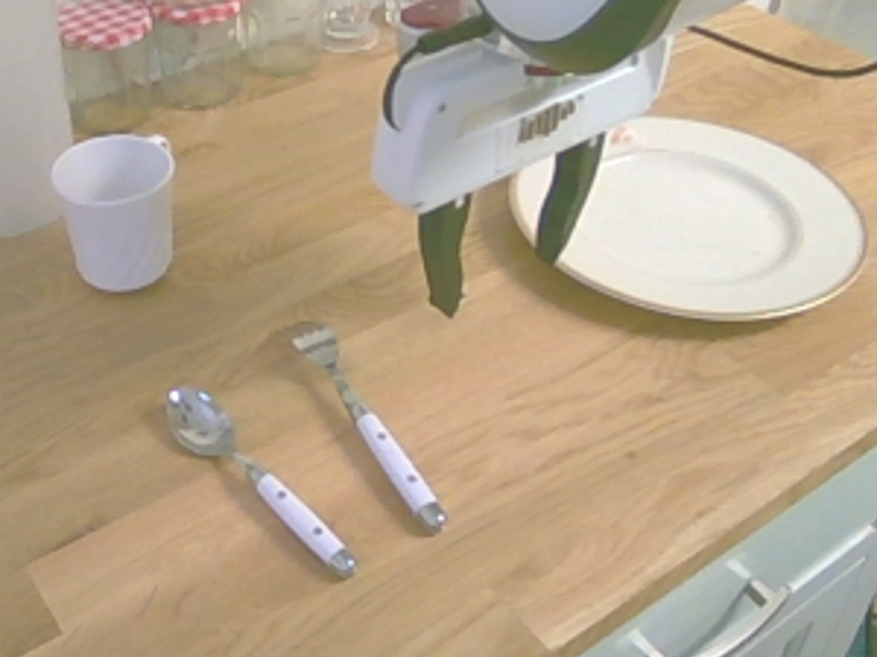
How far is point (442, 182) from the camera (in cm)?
60.1
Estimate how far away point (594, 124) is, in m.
0.658
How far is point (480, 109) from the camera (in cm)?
59.5
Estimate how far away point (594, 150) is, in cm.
68.5
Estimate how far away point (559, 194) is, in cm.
70.1
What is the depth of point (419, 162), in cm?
58.2
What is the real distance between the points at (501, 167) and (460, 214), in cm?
3.4
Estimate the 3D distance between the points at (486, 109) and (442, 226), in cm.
7.6
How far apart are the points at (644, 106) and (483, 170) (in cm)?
13.0
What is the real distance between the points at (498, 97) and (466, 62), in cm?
2.9
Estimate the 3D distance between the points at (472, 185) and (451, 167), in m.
0.025
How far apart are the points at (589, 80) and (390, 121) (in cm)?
13.3
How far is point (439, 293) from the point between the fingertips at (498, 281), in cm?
5.1
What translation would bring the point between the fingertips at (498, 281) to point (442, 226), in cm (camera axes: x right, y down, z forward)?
-4.4, -3.4, -7.4
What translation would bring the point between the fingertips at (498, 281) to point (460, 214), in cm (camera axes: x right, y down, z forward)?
-3.5, -4.0, -7.8
